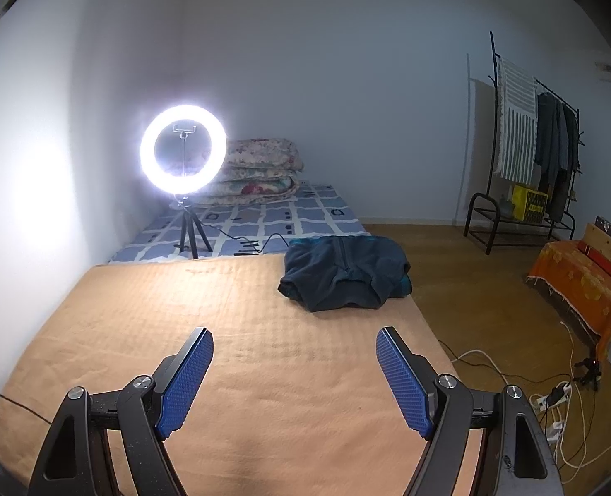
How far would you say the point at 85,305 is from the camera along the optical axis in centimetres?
47.4

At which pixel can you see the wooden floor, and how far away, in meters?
(486, 285), 1.196 meters

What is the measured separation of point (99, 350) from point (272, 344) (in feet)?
1.192

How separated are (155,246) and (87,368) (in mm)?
571

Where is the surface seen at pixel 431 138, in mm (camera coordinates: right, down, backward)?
(975, -846, -1694)

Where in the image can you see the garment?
(346, 273)

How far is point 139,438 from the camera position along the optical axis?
47mm

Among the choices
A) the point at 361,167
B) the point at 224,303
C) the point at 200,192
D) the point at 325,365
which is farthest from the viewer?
the point at 361,167

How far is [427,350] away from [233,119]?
5.429ft

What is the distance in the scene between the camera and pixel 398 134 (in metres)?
1.664

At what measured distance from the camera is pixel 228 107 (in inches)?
57.81

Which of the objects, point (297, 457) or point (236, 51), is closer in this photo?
point (297, 457)

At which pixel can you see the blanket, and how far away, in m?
[258,380], 0.354 m

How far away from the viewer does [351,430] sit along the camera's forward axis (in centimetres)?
28.0

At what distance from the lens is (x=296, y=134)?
1.609m

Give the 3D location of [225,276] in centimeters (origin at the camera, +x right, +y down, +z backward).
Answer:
(-19.8, 7.1, -62.2)

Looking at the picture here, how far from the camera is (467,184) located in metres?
1.878

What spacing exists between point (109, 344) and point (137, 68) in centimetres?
123.6

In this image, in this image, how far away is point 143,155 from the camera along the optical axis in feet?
1.981

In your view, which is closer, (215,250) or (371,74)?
(215,250)
